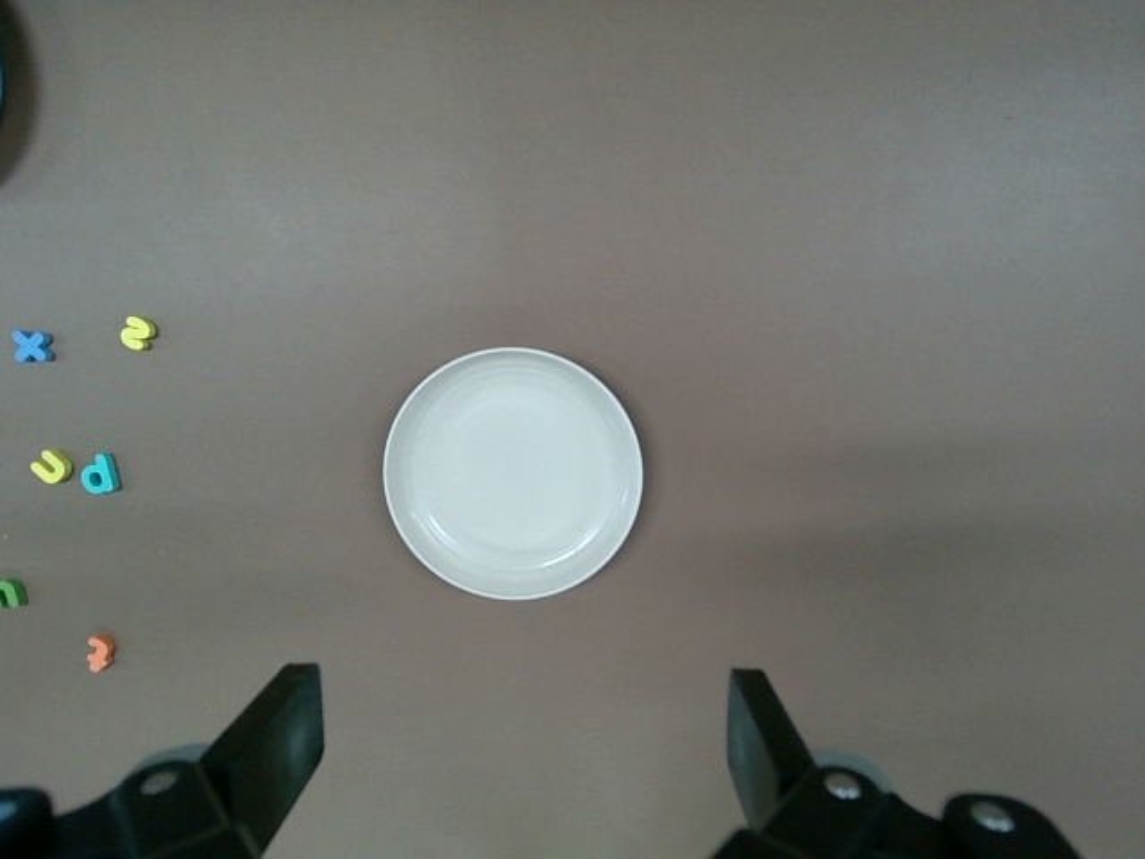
From where this photo was taken, how far away is the beige plate located at 514,473? Tell me briefly.
549 mm.
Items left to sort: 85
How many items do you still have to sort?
I still have 85 items to sort.
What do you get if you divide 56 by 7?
Dividing 56 by 7 gives 8.
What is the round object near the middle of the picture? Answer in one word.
Plate
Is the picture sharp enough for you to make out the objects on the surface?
Yes, the objects on the surface are reasonably clear and easy to make out.
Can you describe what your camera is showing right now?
A white plate sits on a plain grey-brown surface with several small colourful letter-like shapes to its left, and two dark gripper fingers reach in from the bottom.
Set the gripper width for the beige plate located at 514,473: how wide is it? Tell me briefly.
Close to 200 mm.
